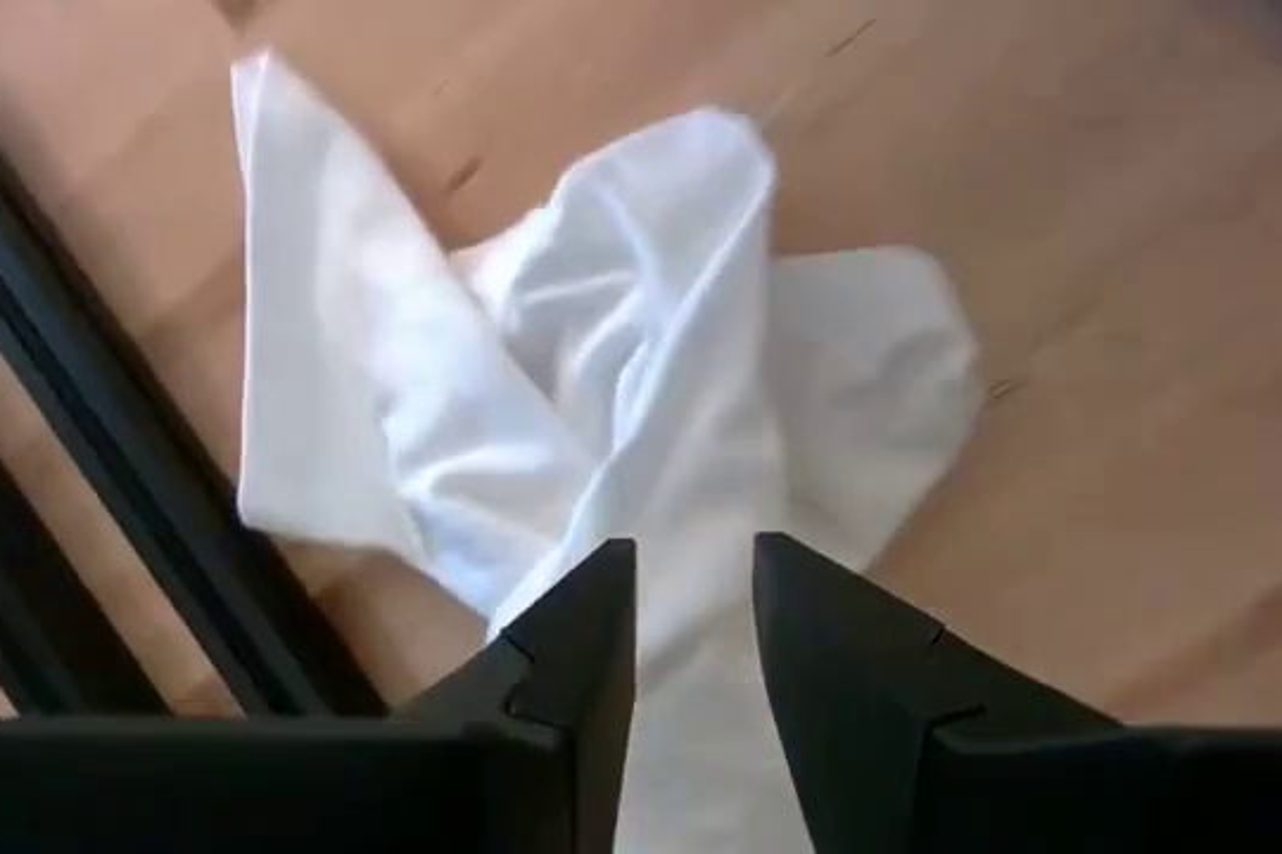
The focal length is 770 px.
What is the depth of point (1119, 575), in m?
0.185
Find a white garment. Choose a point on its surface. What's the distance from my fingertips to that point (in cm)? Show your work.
Where the fingertips would meet: at (686, 568), depth ~ 11.0 cm
White garment: at (570, 387), depth ~ 16.9 cm
Forward = object depth - fingertip depth = 16.9 - 11.0 = 5.9 cm
Right of the fingertips ~ -2.0 cm
Down from the fingertips ~ -2.9 cm
Total distance = sqrt(forward**2 + right**2 + down**2) = sqrt(5.9**2 + (-2.0)**2 + (-2.9)**2) = 6.9 cm
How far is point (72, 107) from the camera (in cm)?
21.2
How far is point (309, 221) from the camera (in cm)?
18.9
